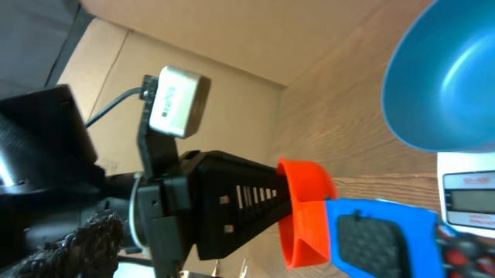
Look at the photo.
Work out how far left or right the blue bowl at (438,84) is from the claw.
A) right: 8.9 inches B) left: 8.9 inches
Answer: A
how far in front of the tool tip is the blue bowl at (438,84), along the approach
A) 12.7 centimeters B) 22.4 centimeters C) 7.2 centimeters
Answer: B
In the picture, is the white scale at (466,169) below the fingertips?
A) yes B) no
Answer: B
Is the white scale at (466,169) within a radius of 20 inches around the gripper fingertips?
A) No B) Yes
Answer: B
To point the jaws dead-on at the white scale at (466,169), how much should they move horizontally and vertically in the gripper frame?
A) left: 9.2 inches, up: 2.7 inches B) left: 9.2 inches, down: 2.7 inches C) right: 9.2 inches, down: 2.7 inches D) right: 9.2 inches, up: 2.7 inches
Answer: C
